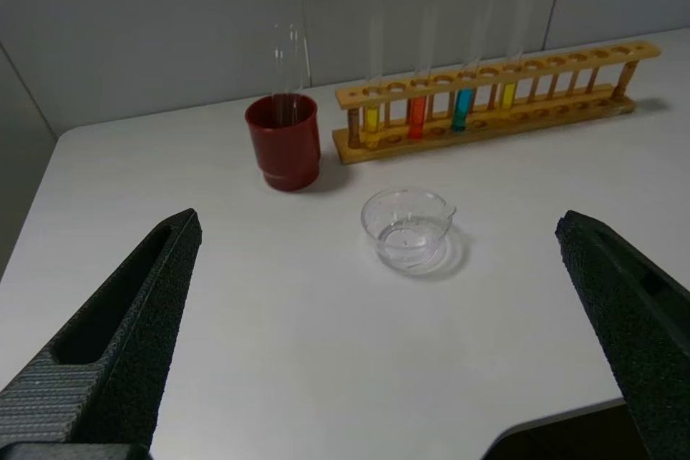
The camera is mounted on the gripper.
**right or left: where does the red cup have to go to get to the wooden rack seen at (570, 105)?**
right

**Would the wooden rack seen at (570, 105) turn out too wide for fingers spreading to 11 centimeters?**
no

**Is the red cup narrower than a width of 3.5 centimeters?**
no

